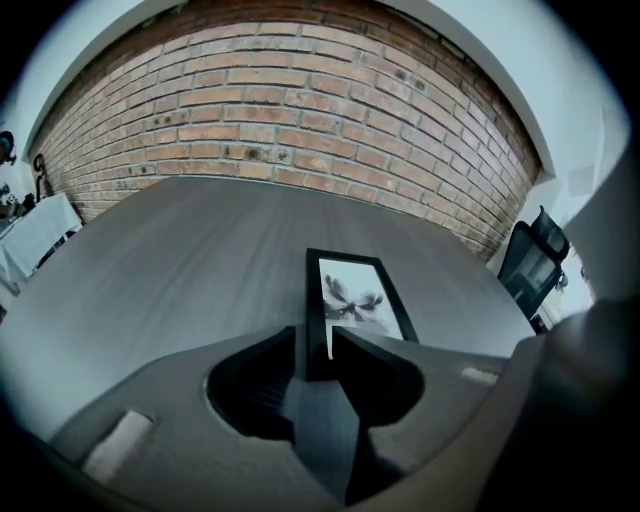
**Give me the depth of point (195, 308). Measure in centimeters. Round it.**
12 centimeters

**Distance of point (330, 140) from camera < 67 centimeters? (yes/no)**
Yes

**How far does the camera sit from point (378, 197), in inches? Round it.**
20 inches

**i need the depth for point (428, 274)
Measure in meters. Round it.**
0.25 meters

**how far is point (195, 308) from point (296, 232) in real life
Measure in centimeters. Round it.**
19 centimeters

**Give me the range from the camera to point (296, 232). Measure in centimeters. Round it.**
27 centimeters

